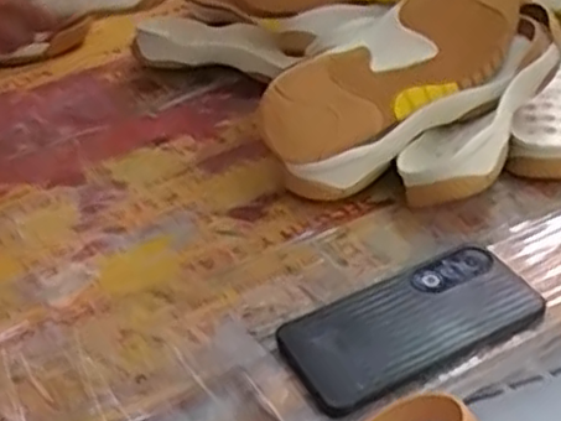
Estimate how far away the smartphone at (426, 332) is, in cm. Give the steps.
Edge pixels: (296, 377), (518, 275)
Physical span across the line of sight: about 16.1 cm
Span in pixels = sqrt((518 - 296)^2 + (377 - 275)^2) = 244 px
Focal length: about 820 px
Distance from the camera = focal length * physical span / span in pixels = 820 * 16.1 / 244 = 54.1 cm
